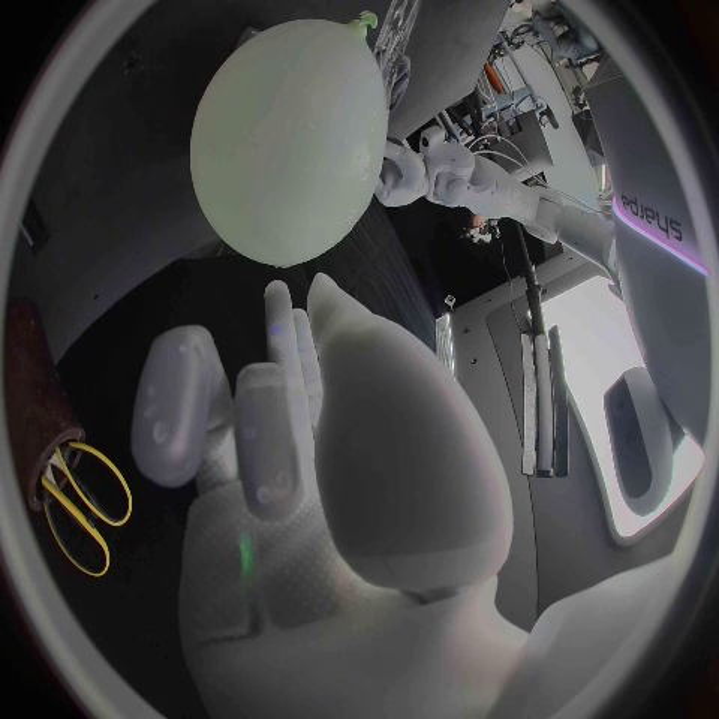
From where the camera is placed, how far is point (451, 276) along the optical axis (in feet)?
8.650

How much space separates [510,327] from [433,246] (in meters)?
1.337

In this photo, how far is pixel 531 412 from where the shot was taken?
1.424 feet

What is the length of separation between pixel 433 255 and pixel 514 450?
7.320 feet

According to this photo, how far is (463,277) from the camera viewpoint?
256.9cm

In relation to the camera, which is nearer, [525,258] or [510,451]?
[525,258]

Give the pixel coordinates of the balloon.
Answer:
(286, 137)

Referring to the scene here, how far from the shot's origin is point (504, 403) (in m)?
1.454

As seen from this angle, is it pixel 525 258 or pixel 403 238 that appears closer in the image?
pixel 525 258

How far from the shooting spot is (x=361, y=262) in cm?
146.6

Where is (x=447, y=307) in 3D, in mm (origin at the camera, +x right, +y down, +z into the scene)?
(1458, -628, 2909)

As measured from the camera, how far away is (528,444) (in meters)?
0.413

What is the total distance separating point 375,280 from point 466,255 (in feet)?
5.637

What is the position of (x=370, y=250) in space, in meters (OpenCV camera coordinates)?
(0.153, -0.764, 1.692)

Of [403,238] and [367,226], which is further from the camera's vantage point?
[403,238]

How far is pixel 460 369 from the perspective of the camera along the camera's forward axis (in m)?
2.074

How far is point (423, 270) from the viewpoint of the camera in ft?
9.057

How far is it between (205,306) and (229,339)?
0.112 m
